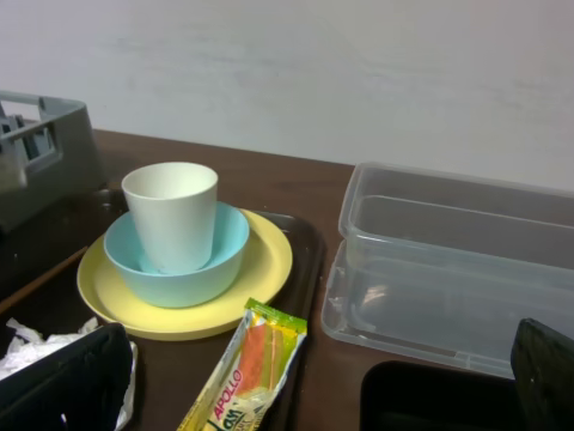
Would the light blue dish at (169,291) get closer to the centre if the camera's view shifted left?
yes
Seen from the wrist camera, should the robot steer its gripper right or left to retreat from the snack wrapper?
right
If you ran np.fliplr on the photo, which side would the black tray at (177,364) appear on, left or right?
right
